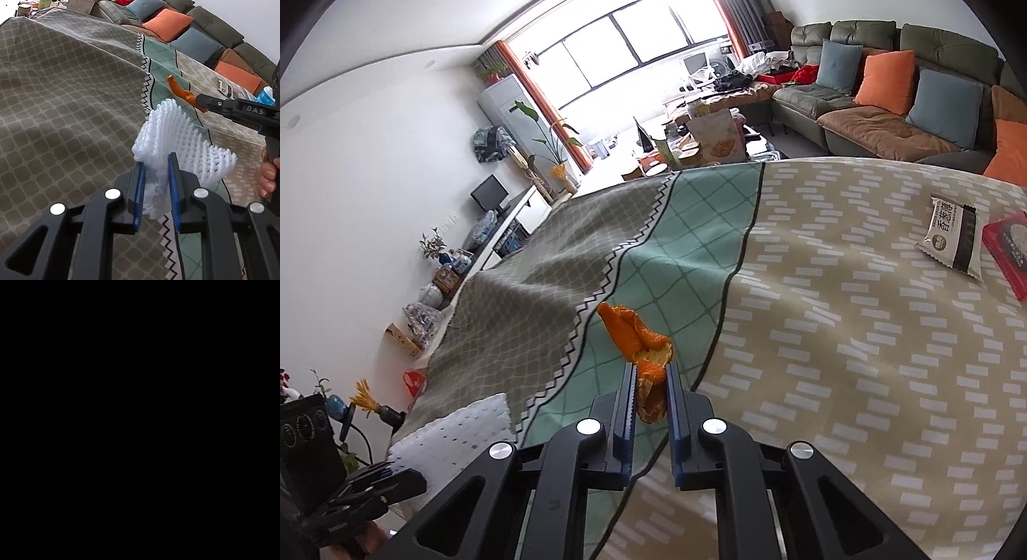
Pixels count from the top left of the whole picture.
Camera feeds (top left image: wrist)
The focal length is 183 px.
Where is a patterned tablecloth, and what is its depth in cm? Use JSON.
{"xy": [39, 129], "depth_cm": 12.5}
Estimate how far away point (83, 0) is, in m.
0.844
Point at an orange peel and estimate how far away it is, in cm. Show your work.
Position in the image: (178, 90)
Edges: (166, 78), (205, 112)
Size in the image = √((205 - 166)² + (112 - 78)²) = 52 px
Actual size ≈ 8.1 cm
Depth = focal length · actual size / size in the image = 183 · 8.1 / 52 = 28.5 cm
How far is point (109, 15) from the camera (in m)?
1.695
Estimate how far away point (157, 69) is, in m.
0.315
